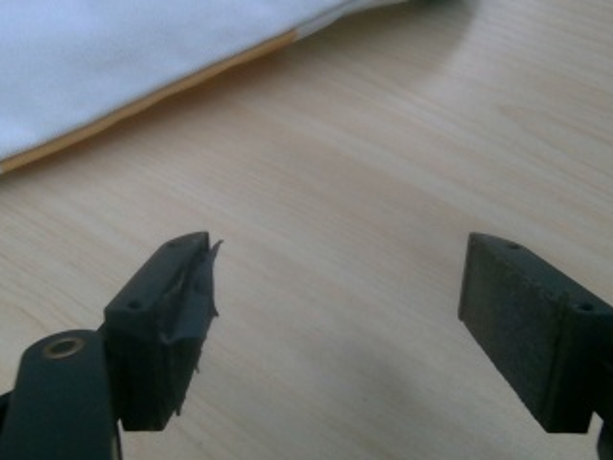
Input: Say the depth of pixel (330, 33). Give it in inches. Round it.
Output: Approximately 8 inches.
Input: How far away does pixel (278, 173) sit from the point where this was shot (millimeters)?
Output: Approximately 169 millimeters.
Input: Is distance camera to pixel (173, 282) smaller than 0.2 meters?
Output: yes
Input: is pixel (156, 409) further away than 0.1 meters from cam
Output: no
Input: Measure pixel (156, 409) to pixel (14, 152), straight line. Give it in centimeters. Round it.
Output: Approximately 14 centimeters.
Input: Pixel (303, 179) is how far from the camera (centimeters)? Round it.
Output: I'd estimate 17 centimeters.
